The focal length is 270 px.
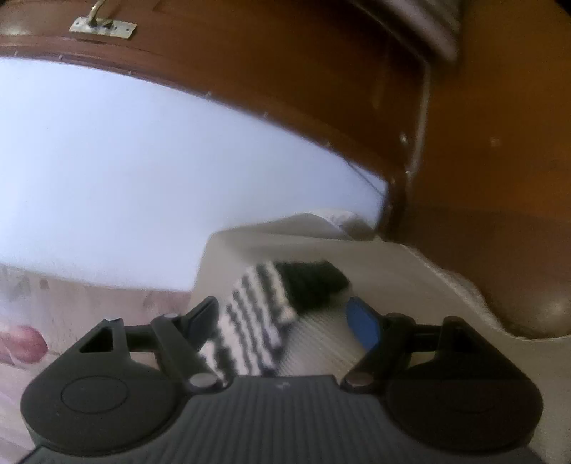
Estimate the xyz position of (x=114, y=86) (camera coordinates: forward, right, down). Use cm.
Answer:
(40.3, -36.6, -33.4)

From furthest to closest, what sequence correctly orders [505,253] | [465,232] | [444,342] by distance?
1. [465,232]
2. [505,253]
3. [444,342]

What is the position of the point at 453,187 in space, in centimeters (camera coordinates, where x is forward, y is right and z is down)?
(58.4, 43.1, -14.5)

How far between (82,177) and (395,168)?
78.9 centimetres

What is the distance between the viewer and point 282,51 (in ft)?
1.769

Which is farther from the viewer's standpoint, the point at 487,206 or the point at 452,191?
the point at 452,191

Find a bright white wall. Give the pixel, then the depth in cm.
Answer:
[142,178], 47.6 cm

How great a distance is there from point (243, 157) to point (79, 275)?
1.465 feet

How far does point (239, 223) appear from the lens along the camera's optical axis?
0.584 metres

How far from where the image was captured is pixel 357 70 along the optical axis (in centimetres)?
62.1

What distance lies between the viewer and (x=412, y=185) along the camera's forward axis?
2.319 ft

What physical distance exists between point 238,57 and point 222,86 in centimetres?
9.1

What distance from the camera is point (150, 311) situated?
510 mm

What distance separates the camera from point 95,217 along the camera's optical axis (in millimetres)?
440

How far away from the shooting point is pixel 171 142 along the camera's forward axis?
49.0 centimetres

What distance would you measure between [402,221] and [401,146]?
225mm

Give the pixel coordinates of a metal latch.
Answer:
[104, 24]

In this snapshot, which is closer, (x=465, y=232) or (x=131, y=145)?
(x=131, y=145)

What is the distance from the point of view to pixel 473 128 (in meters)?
0.542
